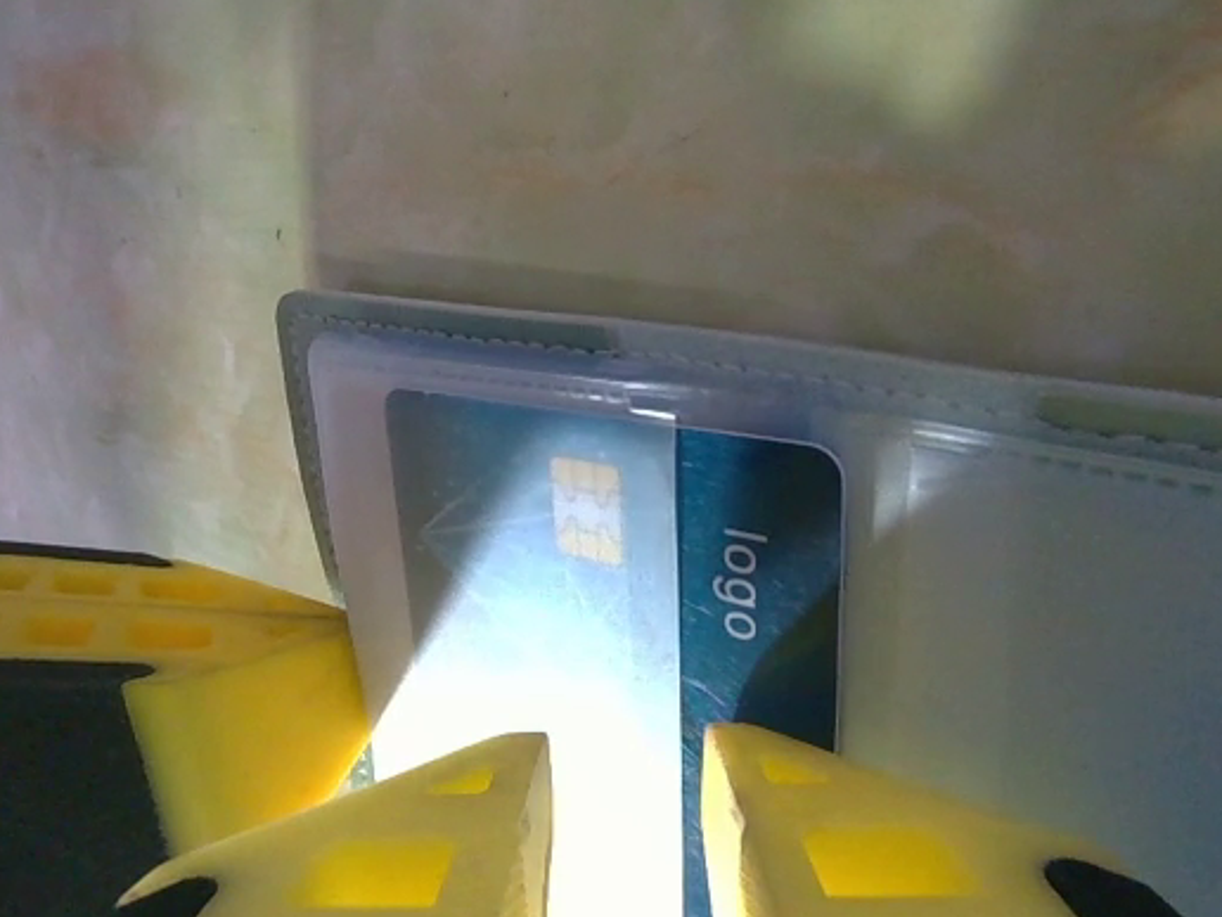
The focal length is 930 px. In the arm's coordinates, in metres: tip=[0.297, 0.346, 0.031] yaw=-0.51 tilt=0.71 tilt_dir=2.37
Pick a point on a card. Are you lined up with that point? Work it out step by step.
Card: pixel (759, 553)
Spot straight below the gripper: (676, 734)
Error right in the picture ≈ 0.009 m
Error up in the picture ≈ 0.023 m
Picture right, in the arm's axes = (cos(yaw), sin(yaw)) = (cos(-0.51), sin(-0.51)) = (0.873, -0.488)
Picture up, in the arm's axes = (-sin(yaw), cos(yaw)) = (0.488, 0.873)
Move = error right · picture right + error up · picture up = 0.009 · (0.873, -0.488) + 0.023 · (0.488, 0.873) = (0.019, 0.016) m
New position = tip + move = (0.297, 0.346) + (0.019, 0.016) = (0.316, 0.362) m
Distance to move = √(0.019² + 0.016²) = 0.025 m
Lined up (within 0.02 m)? 0.025 ≥ 0.02, so no
